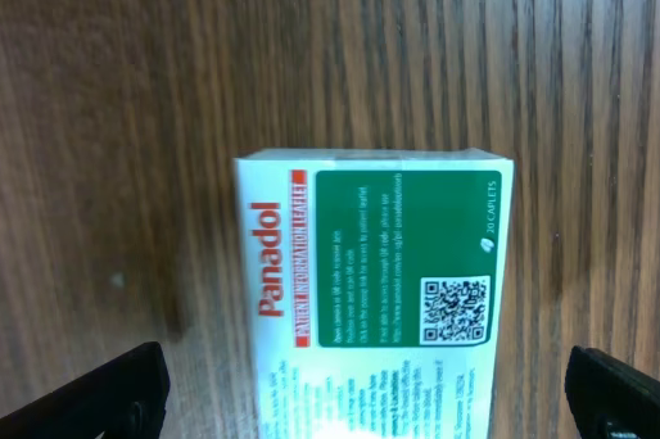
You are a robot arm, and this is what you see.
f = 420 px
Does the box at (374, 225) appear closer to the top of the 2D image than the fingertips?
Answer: Yes.
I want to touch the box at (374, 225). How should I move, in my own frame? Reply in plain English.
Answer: Estimate: 0.0 cm to the left, 3.7 cm up and 0.3 cm back.
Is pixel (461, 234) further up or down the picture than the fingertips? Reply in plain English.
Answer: Pixel (461, 234) is further up in the picture.
